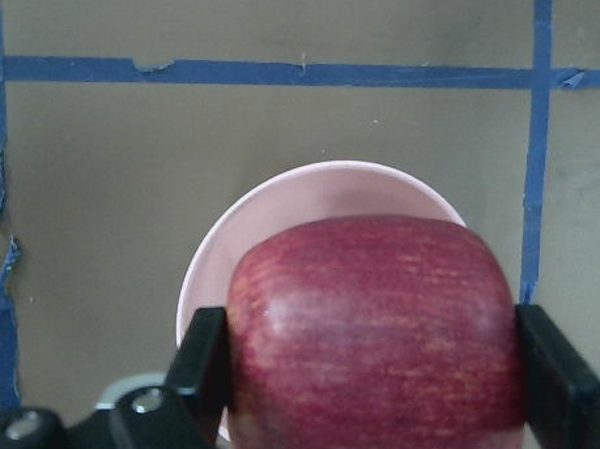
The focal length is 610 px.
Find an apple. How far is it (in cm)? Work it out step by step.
Location: (370, 349)
Endpoints: (232, 362), (518, 359)
Size in the image = √((518 - 232)² + (362 - 359)²) = 286 px
Real size ≈ 6.6 cm
Distance from the camera = focal length · real size / size in the image = 610 · 6.6 / 286 = 14.1 cm
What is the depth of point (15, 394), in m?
0.259
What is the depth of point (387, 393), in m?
0.130
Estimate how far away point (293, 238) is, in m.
0.156
